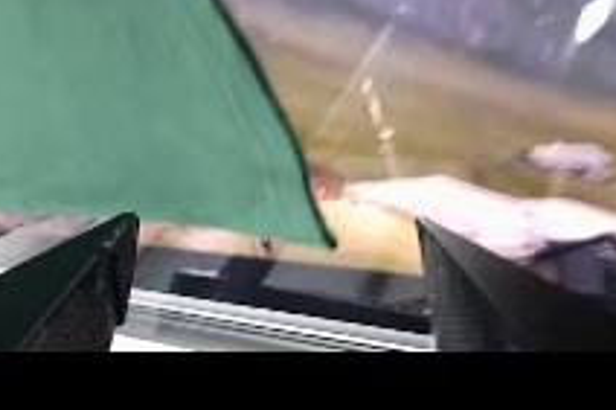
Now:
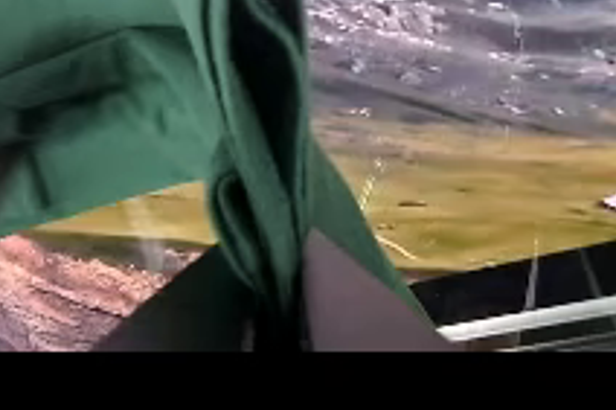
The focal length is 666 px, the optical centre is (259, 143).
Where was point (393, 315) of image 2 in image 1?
on the gripper
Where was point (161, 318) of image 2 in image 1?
on the gripper
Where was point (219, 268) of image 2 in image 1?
on the gripper
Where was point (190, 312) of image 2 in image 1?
on the gripper
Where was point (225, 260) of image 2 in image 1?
on the gripper
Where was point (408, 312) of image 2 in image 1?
on the gripper
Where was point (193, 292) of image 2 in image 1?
on the gripper
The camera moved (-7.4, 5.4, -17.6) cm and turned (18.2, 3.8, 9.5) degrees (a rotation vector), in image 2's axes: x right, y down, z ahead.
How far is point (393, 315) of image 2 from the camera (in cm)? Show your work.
In image 1: it moves with the camera, so can't triangulate
Depth by eye ≈ 11.0 cm
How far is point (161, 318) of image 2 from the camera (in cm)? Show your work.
In image 1: it moves with the camera, so can't triangulate
Depth by eye ≈ 10.8 cm
